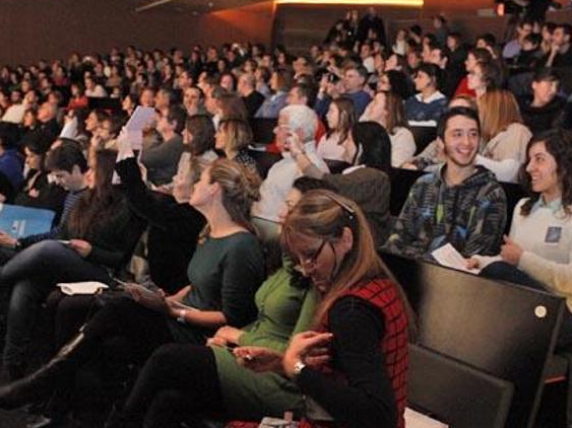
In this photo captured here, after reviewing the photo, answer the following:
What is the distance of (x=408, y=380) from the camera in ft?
5.69

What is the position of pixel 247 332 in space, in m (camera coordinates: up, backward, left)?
(-0.33, -2.00, 0.11)

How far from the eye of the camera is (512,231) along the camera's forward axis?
2301mm

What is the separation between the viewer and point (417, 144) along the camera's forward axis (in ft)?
13.8

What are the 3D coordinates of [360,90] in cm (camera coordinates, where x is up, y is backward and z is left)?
(93, -545, -56)

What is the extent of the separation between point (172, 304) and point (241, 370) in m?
0.50

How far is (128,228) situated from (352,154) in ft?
3.93

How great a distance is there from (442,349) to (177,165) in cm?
259

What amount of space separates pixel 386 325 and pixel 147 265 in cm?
188

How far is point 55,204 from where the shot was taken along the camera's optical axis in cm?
359

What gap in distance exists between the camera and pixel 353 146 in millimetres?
3616

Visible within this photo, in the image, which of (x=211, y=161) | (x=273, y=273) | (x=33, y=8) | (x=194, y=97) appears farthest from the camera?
(x=33, y=8)

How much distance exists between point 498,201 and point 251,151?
6.19 feet

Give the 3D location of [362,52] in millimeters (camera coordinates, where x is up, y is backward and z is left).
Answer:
(1843, -8180, -866)

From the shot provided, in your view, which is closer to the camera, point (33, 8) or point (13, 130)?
point (13, 130)

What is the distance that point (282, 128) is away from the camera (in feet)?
11.0

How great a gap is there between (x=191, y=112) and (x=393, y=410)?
4.74m

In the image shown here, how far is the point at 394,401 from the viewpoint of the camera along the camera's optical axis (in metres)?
1.31

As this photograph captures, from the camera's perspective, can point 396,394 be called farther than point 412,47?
No

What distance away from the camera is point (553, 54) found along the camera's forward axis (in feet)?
20.7

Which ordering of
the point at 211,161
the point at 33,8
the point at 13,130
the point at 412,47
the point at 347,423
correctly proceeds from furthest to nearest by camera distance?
1. the point at 33,8
2. the point at 412,47
3. the point at 13,130
4. the point at 211,161
5. the point at 347,423

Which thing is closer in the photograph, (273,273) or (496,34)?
(273,273)

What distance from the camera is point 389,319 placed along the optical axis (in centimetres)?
136
